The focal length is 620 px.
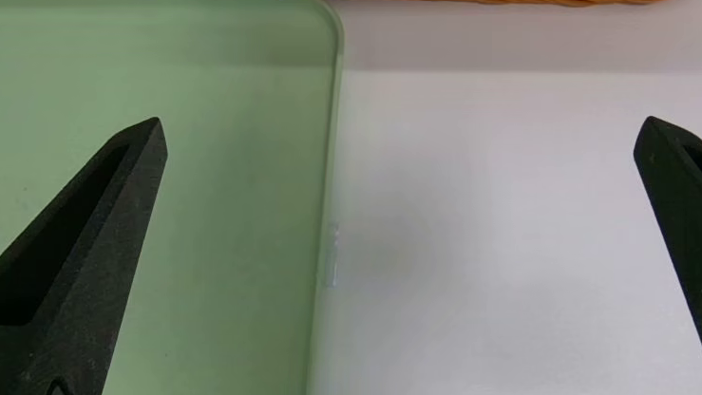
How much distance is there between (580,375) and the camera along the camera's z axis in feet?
0.911

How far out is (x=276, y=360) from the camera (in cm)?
29.3

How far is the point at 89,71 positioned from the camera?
1.147ft

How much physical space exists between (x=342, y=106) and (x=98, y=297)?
25.4 cm

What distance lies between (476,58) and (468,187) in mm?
73

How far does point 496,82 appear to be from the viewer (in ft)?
1.057

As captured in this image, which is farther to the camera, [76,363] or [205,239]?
[205,239]

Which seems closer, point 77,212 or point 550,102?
point 77,212

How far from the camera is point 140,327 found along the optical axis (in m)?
0.304

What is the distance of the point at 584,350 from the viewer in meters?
0.281

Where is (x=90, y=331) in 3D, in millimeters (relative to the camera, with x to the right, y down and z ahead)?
(-34, 18, 82)

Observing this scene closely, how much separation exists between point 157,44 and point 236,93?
0.060 metres

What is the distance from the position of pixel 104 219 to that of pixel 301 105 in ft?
0.810

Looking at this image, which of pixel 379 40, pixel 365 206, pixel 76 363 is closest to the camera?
pixel 76 363

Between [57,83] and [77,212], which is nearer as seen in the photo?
[77,212]

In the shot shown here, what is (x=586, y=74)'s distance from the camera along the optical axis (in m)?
0.318

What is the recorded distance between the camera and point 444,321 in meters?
0.291

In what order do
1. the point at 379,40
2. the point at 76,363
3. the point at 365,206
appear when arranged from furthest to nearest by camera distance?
the point at 379,40 → the point at 365,206 → the point at 76,363

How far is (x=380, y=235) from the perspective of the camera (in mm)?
306

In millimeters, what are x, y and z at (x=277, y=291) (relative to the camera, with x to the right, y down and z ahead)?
(-36, 45, 302)

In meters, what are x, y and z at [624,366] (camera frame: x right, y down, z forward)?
(0.121, 0.075, 0.277)

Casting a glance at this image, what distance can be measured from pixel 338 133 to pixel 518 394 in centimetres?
15.3

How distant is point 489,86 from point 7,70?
0.278 m
